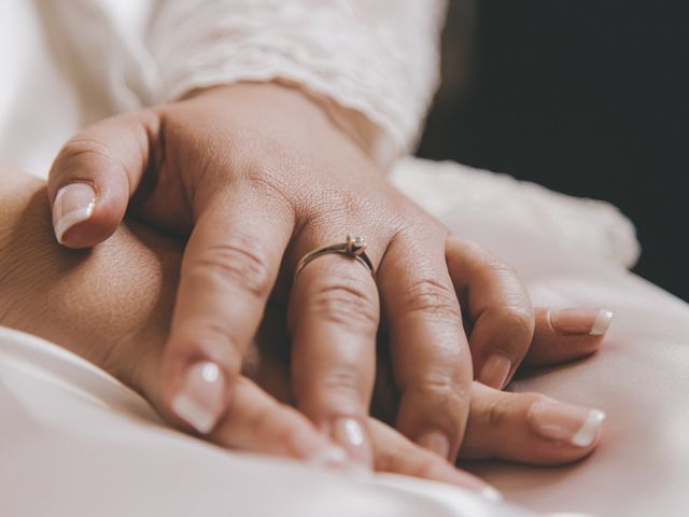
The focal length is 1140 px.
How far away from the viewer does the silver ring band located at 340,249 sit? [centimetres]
The silver ring band located at 340,249 sits about 26.8 cm away.
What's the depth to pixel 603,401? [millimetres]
About 268 mm from the camera.
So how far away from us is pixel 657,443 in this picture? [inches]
It's about 9.9 in away.
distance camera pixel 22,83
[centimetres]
Approximately 35.6 cm.
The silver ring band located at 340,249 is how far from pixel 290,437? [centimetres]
Roughly 6.2 cm.
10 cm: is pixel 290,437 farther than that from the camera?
yes
